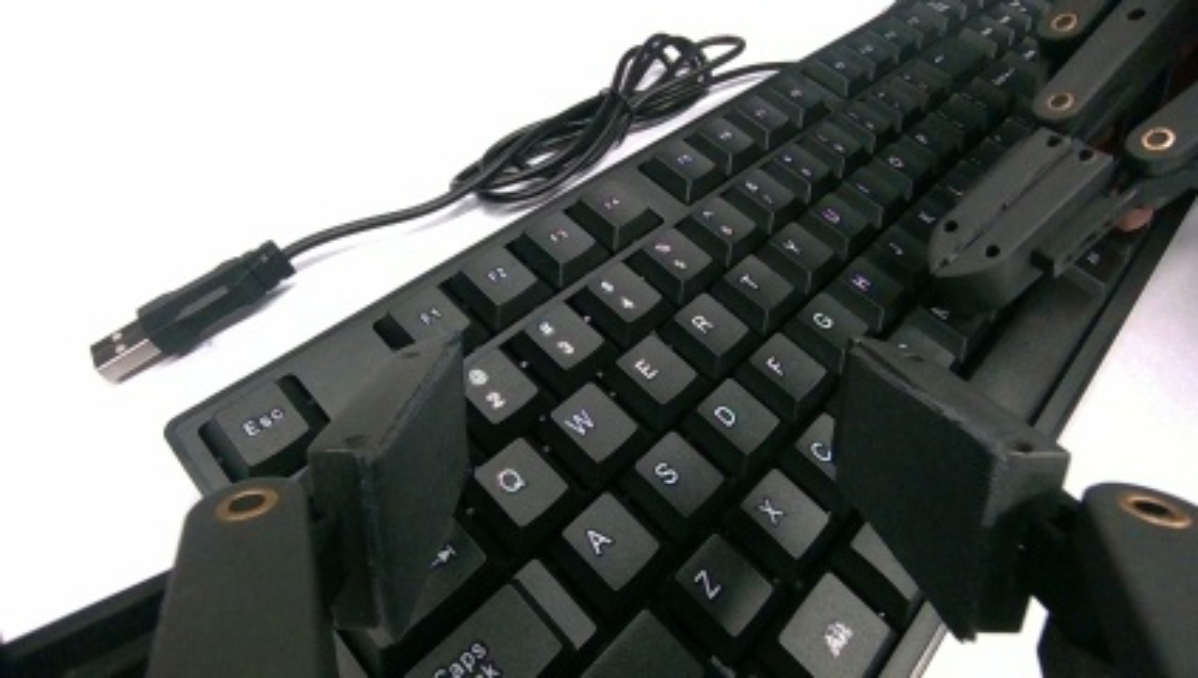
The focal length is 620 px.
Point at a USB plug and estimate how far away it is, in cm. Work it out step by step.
Pixel: (193, 312)
Opposite edges: (178, 289), (204, 336)
Apparent size = √((204 - 178)² + (336 - 289)²) = 54 px
Physical size ≈ 1.2 cm
Depth = focal length · physical size / apparent size = 620 · 1.2 / 54 = 13.8 cm
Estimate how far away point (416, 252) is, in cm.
17.2
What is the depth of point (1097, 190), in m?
0.13
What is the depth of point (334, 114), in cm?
20.4
